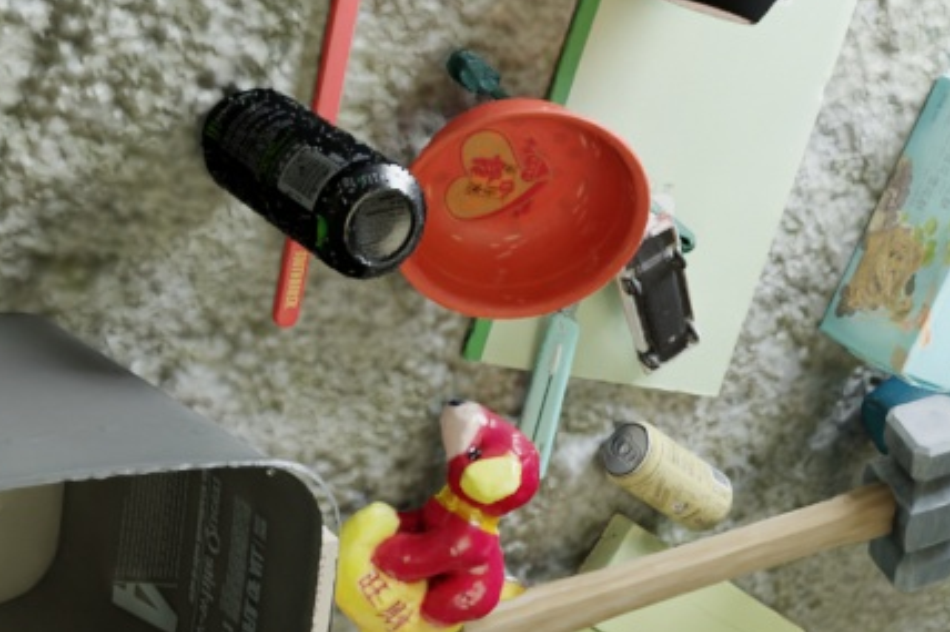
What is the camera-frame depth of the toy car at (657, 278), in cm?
108.8
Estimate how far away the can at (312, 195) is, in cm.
89.8
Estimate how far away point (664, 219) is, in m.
1.037
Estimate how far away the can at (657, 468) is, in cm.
116.1
